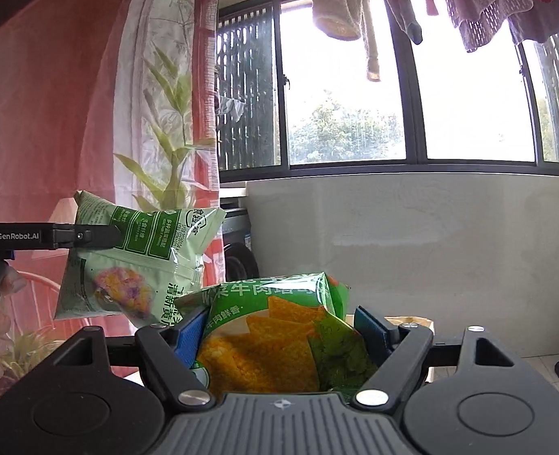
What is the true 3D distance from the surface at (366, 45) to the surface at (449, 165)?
~0.73m
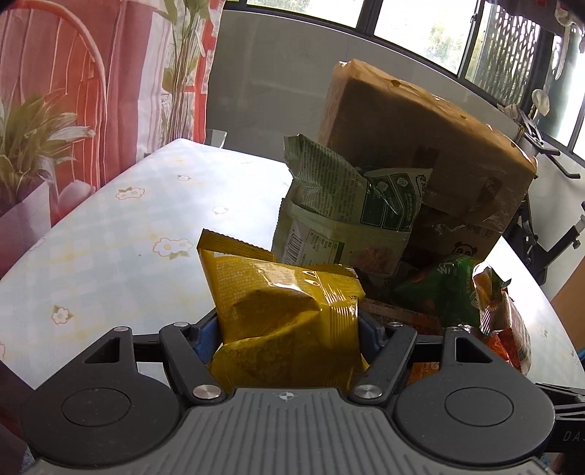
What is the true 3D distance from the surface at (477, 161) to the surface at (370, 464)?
~0.34m
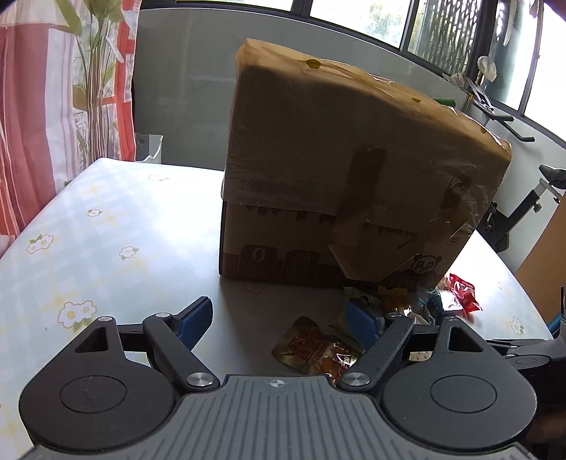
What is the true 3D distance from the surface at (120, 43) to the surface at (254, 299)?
~0.69m
